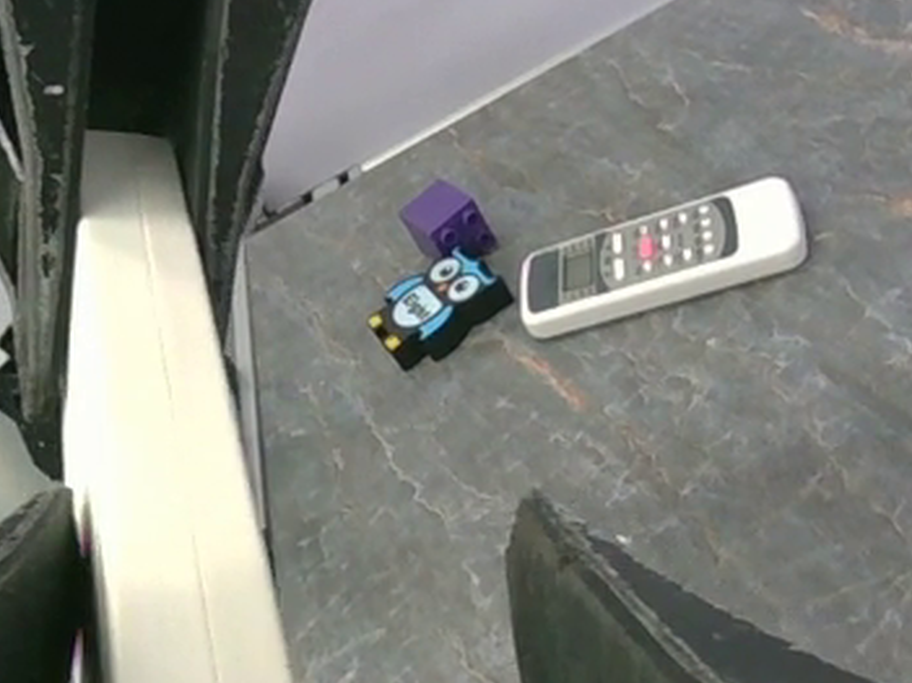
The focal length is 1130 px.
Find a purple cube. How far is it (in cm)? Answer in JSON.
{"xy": [440, 216], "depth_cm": 61.9}
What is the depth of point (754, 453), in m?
0.45
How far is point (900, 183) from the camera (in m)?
0.50
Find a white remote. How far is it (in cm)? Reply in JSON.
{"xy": [715, 242], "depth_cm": 51.6}
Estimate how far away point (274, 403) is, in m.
0.64
